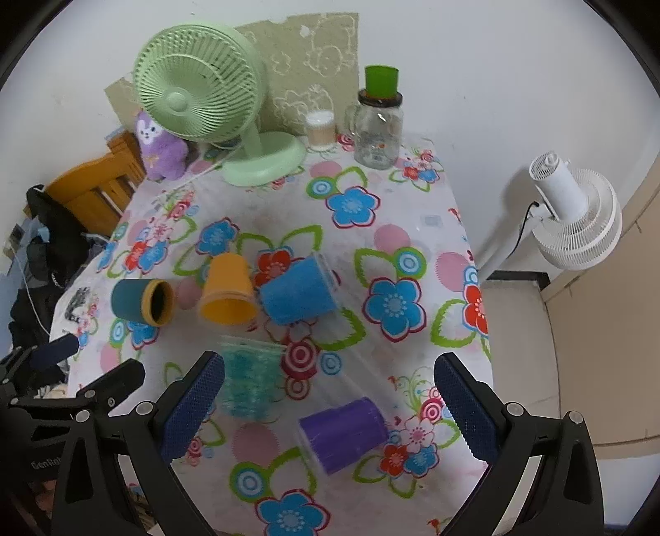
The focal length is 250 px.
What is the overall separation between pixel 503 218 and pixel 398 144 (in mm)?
548

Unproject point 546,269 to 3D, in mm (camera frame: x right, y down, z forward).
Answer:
(1146, -66, 964)

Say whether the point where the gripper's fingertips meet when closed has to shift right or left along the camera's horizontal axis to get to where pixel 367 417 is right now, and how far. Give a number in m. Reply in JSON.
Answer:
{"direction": "right", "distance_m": 0.035}

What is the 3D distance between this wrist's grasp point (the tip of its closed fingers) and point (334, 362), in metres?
0.162

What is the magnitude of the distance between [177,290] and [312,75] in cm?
46.5

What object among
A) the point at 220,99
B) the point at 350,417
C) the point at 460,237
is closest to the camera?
the point at 350,417

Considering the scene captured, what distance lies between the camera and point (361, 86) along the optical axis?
0.394 metres

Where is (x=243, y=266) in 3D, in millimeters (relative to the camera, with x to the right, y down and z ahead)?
(-106, -20, 307)

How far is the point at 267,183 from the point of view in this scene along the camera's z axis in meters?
0.430

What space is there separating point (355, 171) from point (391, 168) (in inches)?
2.70

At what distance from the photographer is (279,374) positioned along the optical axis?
0.917 feet

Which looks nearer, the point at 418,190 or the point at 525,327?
the point at 418,190

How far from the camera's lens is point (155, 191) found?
0.471 meters

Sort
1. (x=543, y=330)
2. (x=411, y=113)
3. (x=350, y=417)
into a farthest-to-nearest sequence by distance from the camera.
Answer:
(x=543, y=330), (x=411, y=113), (x=350, y=417)

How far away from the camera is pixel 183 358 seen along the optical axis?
29.3 cm

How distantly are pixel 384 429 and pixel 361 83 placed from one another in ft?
1.842

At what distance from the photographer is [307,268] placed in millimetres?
265

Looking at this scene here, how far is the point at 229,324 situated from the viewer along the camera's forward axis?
1.024 ft

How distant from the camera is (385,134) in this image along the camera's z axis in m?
0.358

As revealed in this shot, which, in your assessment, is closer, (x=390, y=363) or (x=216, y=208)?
(x=390, y=363)

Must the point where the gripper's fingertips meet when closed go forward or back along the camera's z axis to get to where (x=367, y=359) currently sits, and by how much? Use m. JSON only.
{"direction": "forward", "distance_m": 0.151}

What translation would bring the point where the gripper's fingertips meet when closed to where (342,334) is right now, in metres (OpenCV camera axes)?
(0.016, 0.025, 0.167)

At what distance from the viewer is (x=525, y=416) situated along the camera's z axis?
5.6 centimetres

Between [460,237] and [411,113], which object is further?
[411,113]

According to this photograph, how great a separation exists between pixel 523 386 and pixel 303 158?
4.220 ft

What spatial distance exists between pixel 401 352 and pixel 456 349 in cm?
7.1

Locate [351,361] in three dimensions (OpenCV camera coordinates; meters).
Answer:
(0.027, 0.091, 0.280)
